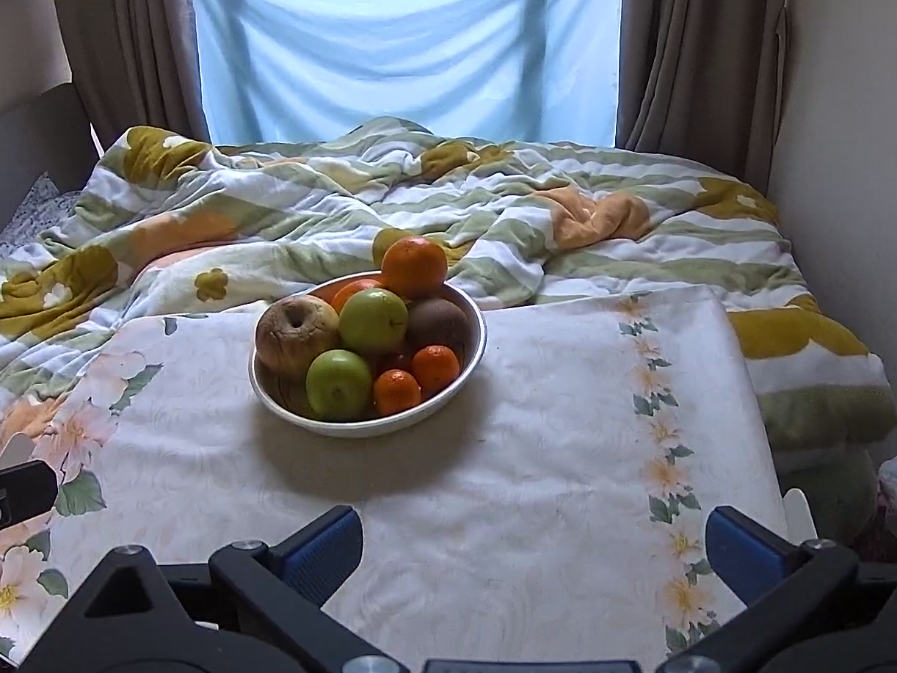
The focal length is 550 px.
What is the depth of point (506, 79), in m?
1.40
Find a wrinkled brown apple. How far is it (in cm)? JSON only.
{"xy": [300, 326], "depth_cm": 39.1}
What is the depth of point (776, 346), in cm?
61.8
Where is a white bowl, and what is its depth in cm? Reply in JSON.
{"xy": [476, 346], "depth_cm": 41.5}
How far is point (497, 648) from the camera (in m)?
0.28
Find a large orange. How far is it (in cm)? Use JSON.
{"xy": [414, 267], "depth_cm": 43.5}
